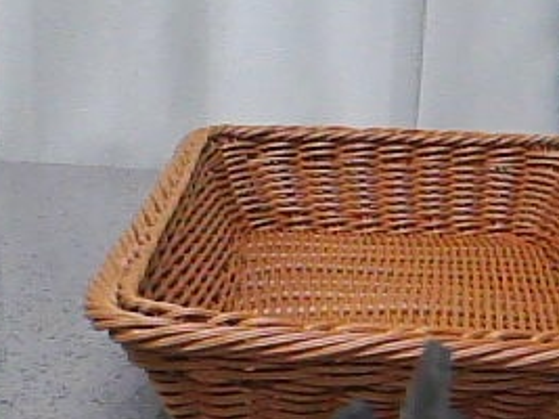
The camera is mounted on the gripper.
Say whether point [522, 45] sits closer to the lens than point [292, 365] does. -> No.
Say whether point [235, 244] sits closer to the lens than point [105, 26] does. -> Yes.
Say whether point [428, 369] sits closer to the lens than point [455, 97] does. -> Yes.
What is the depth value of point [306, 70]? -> It's roughly 30.6 inches from the lens.
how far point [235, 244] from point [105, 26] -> Looks like 11.1 inches.
